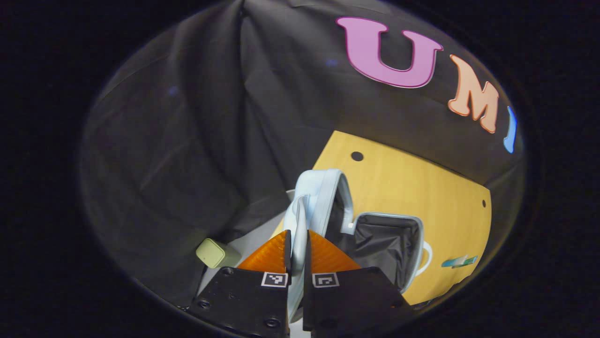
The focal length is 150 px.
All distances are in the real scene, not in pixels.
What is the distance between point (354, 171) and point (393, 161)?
19.6 cm

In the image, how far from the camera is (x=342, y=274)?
0.061 meters

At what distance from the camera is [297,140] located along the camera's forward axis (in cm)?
80.2

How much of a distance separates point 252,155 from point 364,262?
754 millimetres

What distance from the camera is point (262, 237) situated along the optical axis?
1.043 meters

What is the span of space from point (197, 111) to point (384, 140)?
75.0 centimetres

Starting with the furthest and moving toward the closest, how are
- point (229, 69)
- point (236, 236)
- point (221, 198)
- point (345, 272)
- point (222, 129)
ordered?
1. point (236, 236)
2. point (221, 198)
3. point (222, 129)
4. point (229, 69)
5. point (345, 272)

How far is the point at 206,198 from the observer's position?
23.99 inches

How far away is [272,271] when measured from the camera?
6.9 centimetres

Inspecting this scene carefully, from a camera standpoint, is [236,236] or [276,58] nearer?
[276,58]

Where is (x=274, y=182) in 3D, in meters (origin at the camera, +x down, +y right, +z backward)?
(0.084, -0.174, -1.010)

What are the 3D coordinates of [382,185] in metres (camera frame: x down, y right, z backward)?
(0.053, 0.293, -0.475)

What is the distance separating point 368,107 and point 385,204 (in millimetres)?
391

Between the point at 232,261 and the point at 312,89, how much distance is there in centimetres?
124.3

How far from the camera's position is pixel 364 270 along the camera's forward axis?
0.201 ft

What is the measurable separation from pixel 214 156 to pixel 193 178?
0.143 m

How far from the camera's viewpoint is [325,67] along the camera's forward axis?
38.4 cm

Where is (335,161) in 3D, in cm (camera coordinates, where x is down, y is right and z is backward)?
(-4.7, 13.7, -56.3)

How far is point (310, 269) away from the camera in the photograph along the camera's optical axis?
0.071 meters

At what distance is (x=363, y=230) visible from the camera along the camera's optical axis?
0.343 metres

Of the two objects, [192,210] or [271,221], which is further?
[271,221]

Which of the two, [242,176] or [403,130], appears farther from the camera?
[242,176]

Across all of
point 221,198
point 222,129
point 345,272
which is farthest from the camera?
point 221,198
